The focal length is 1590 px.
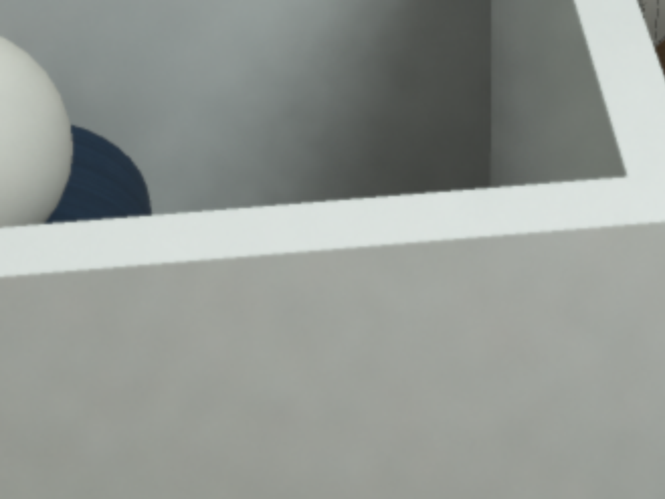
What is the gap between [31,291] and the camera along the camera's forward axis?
25.6 cm

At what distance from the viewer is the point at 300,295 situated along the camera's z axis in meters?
0.26

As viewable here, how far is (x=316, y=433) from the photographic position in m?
0.28

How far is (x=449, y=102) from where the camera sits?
18.48 inches

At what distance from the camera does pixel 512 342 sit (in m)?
0.27

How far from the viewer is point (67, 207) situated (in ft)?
1.35
